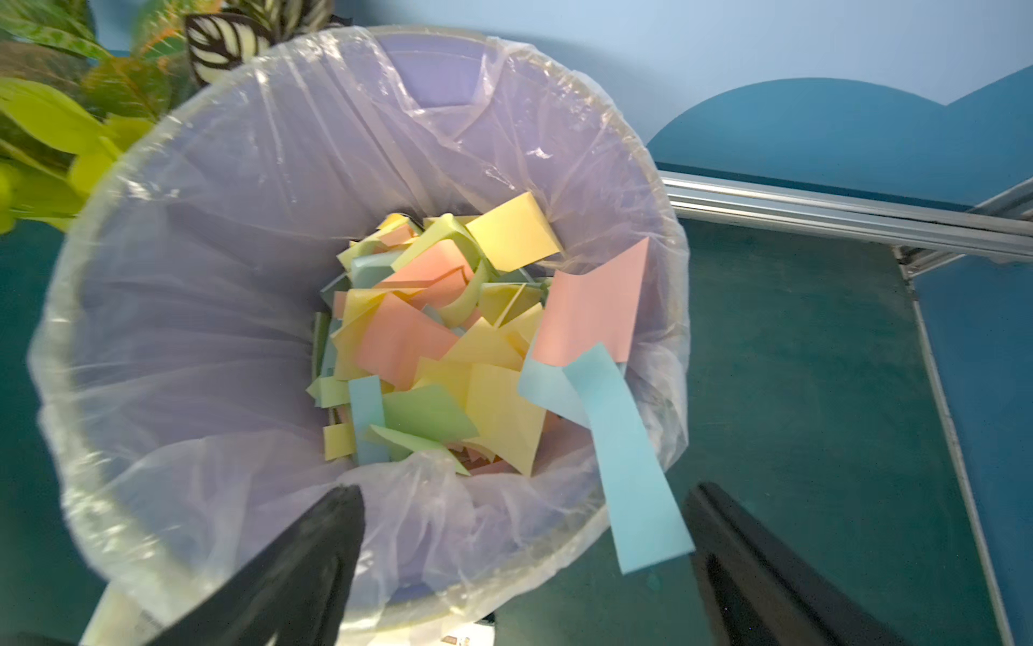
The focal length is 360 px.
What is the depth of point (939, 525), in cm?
37.2
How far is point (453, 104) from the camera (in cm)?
21.3
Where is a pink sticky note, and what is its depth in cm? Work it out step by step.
Location: (403, 335)
Opposite edges: (383, 379), (423, 314)
Size in the image = √((423 - 383)² + (379 - 314)²) = 76 px
Real size ≈ 5.0 cm
Distance from the camera = focal length · real size / size in the image = 360 · 5.0 / 76 = 23.7 cm
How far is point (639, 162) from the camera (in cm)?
16.9
